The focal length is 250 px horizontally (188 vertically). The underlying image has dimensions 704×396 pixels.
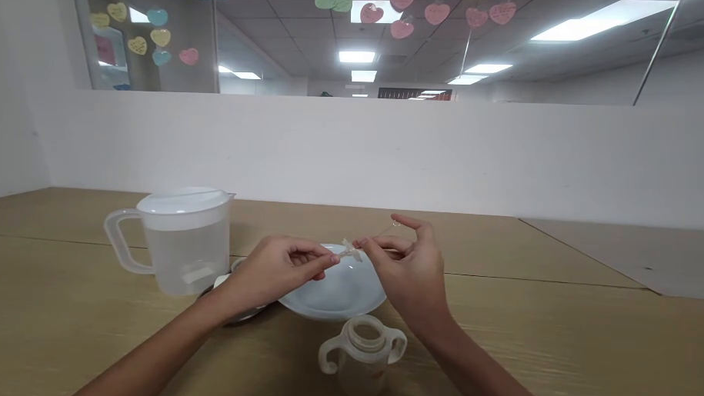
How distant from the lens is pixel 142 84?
1541 mm

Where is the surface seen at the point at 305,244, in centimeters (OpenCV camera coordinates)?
(-4.9, 6.2, 26.1)

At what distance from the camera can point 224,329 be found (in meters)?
0.38

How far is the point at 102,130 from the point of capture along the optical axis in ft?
3.06

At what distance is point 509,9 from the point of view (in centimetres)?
66.6

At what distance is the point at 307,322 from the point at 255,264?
0.749ft

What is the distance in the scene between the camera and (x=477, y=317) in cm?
48.3

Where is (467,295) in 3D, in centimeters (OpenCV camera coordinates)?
(21.3, 23.8, 54.0)

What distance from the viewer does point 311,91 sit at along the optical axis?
188.87 inches

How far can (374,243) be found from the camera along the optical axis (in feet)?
0.88

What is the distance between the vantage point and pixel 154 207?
0.35 metres

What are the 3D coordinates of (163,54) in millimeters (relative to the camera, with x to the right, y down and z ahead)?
(-692, -696, 734)

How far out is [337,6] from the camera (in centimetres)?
64.1
